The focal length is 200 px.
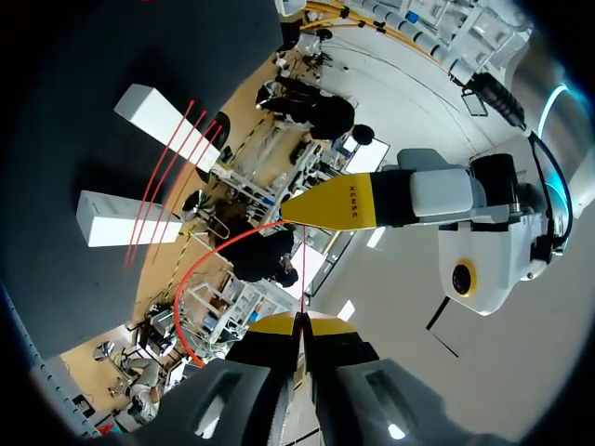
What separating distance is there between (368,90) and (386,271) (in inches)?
116.03

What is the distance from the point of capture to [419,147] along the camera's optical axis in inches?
108.67

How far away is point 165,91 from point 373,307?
3.266 metres

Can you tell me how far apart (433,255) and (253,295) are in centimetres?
396.8

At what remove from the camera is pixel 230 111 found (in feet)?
4.770

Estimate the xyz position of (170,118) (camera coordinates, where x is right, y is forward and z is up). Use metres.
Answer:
(-0.226, 0.241, 0.187)

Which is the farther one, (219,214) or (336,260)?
(336,260)

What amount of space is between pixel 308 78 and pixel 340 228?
9.559 ft

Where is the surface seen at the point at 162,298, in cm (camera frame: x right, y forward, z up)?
(-188.0, 200.6, -95.7)

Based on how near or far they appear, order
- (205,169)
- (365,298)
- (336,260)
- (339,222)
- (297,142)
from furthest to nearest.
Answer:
(336,260), (297,142), (365,298), (205,169), (339,222)

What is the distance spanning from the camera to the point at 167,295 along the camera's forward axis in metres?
2.122

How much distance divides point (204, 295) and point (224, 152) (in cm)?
306.6

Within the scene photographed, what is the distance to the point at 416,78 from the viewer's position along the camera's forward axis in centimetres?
150.0

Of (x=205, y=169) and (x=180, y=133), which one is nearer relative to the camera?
(x=180, y=133)

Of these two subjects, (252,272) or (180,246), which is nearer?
(252,272)

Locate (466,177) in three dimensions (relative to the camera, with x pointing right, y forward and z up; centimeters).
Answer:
(7.6, 6.5, 2.3)

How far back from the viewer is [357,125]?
157.9 cm

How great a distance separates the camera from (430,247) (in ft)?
7.223

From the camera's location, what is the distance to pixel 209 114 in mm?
436

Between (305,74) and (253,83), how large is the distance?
102.3cm

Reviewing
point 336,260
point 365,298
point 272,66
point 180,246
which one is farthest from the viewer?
point 336,260

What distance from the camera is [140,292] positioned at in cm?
151.5

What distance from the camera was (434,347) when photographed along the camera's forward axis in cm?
117.1
